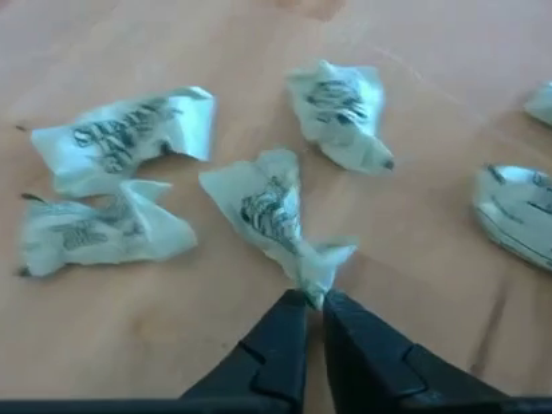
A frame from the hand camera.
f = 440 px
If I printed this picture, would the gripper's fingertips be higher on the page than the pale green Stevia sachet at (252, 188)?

No.

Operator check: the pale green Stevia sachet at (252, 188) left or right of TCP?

It's left for the pale green Stevia sachet at (252, 188).

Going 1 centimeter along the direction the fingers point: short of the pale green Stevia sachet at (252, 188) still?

yes

